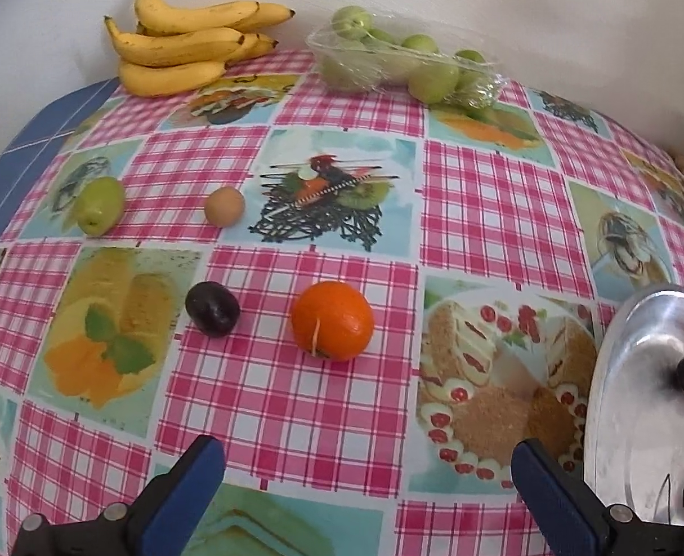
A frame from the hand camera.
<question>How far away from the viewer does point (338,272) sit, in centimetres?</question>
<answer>Roughly 18.7 centimetres.</answer>
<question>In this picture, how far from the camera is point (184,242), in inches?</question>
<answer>Roughly 8.0 inches.</answer>
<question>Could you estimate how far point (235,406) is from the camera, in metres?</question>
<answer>Roughly 0.150 metres.</answer>
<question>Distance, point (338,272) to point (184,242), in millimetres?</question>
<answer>Roughly 101 millimetres.</answer>
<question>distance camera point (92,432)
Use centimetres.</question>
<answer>Roughly 13.9 centimetres.</answer>
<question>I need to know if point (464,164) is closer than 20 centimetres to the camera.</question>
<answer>Nope.</answer>
